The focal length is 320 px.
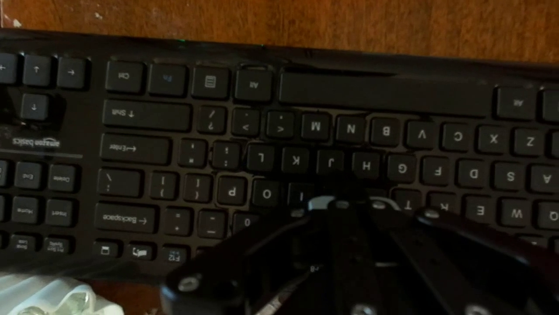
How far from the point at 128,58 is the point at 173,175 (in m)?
0.070

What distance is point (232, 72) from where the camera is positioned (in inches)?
7.01

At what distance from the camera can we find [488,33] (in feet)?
0.607

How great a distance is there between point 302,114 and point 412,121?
58mm

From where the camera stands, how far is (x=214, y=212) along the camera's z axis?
0.174 meters

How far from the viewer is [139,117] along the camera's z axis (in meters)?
0.175

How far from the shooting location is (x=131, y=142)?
17.5 cm

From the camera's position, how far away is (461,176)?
17.0cm

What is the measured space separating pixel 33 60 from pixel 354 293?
0.202 metres

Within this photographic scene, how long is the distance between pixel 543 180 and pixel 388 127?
86mm

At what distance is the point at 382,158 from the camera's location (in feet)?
0.568

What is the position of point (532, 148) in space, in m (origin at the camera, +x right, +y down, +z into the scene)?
(0.133, -0.005, 0.170)

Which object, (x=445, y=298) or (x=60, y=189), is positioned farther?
(x=60, y=189)

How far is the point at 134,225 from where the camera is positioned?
174 millimetres

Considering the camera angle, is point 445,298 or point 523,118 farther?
point 523,118

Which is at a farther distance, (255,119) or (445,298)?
(255,119)

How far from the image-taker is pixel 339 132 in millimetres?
172

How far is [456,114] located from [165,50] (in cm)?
16.2

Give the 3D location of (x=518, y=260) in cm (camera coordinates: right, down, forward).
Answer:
(7.1, 3.0, 9.6)

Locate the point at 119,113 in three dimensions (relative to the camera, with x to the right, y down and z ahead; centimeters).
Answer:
(-8.8, -2.4, 17.5)

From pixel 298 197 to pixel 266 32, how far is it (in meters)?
0.098
